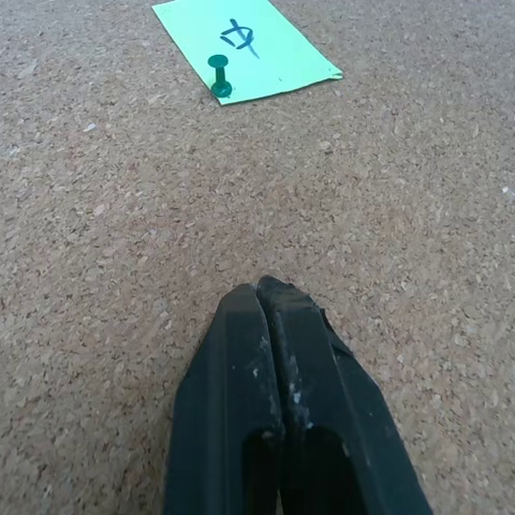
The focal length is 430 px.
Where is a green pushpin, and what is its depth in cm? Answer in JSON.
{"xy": [219, 78], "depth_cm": 14.3}
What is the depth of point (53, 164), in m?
0.126
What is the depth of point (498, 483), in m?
0.084
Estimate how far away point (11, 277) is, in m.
0.105
